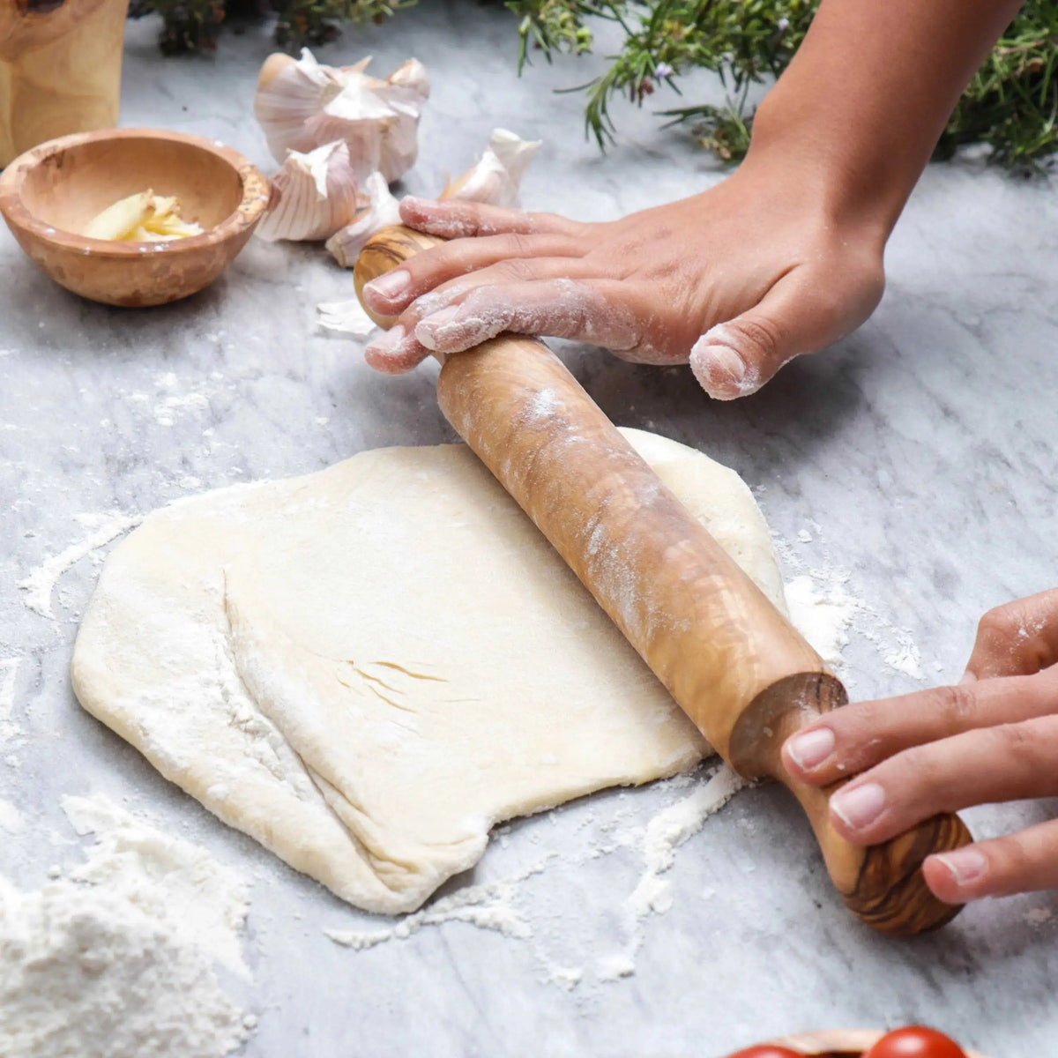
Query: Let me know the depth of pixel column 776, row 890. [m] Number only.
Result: 0.609
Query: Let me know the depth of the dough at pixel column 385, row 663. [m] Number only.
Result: 0.650
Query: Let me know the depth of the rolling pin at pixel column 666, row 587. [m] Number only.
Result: 0.635
